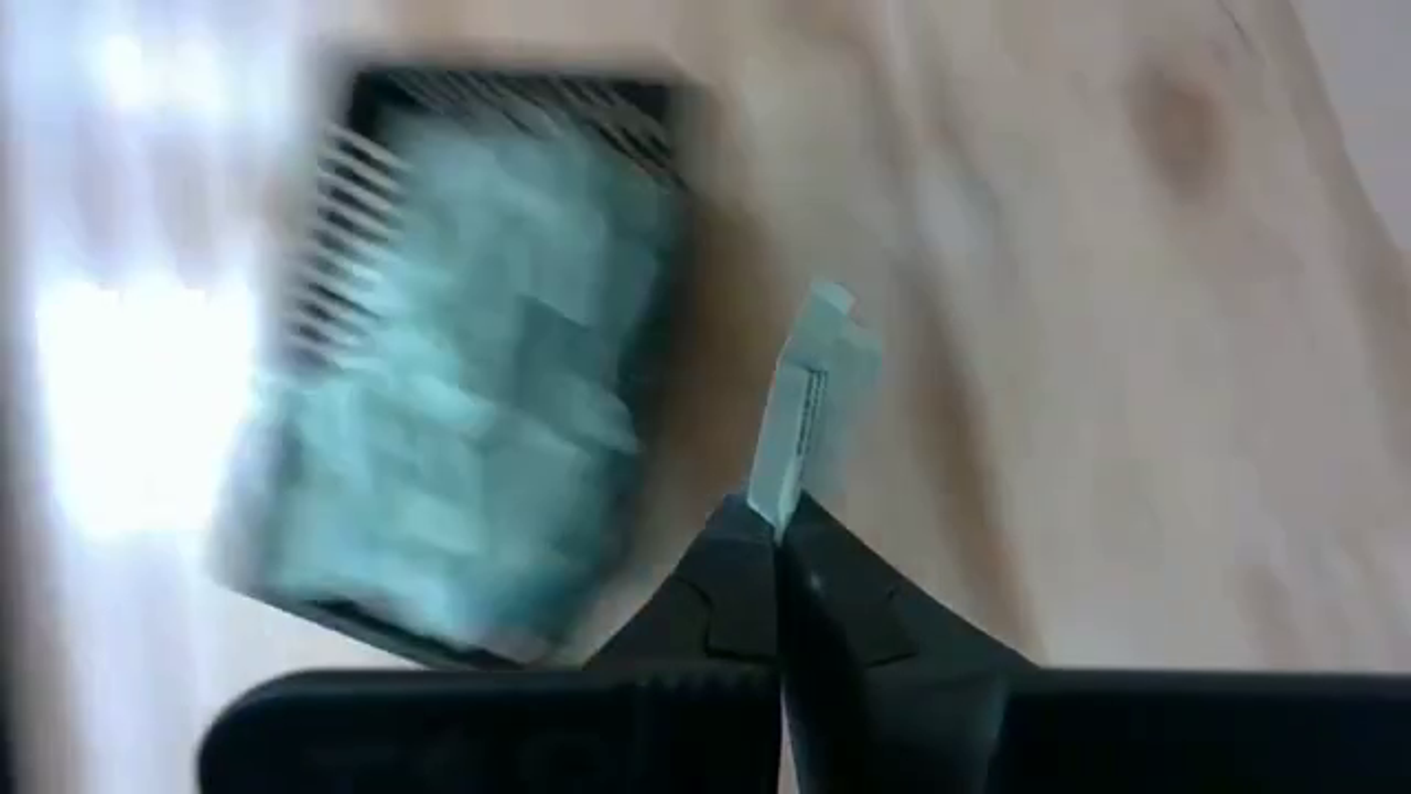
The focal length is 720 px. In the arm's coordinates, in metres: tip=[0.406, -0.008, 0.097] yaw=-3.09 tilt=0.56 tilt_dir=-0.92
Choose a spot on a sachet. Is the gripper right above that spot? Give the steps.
Sachet: pixel (777, 490)
Where the gripper would land: (861, 504)
Gap right in the image ~ 0.002 m
Gap up in the image ~ 0.006 m
Image right, in the arm's axes = (cos(yaw), sin(yaw)) = (cos(-3.09), sin(-3.09)) = (-0.999, -0.052)
Image up, in the arm's axes = (-sin(yaw), cos(yaw)) = (0.052, -0.999)
Move = gap right * image right + gap up * image up = 0.002 * (-0.999, -0.052) + 0.006 * (0.052, -0.999) = (-0.002, -0.006) m
New position = tip + move = (0.406, -0.008) + (-0.002, -0.006) = (0.404, -0.014) m
Distance to move = sqrt((-0.002)**2 + (-0.006)**2) = 0.006 m
Lined up (within 0.02 m)? 0.006 < 0.02, so yes
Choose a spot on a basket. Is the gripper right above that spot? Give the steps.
Basket: pixel (477, 398)
Where the gripper would land: (861, 504)
Gap right in the image ~ -0.080 m
Gap up in the image ~ 0.027 m
Image right, in the arm's axes = (cos(yaw), sin(yaw)) = (cos(-3.09), sin(-3.09)) = (-0.999, -0.052)
Image up, in the arm's axes = (-sin(yaw), cos(yaw)) = (0.052, -0.999)
Move = gap right * image right + gap up * image up = -0.080 * (-0.999, -0.052) + 0.027 * (0.052, -0.999) = (0.081, -0.023) m
New position = tip + move = (0.406, -0.008) + (0.081, -0.023) = (0.487, -0.031) m
Distance to move = sqrt(0.081**2 + (-0.023)**2) = 0.084 m
Lined up (within 0.02 m)? 0.084 >= 0.02, so no
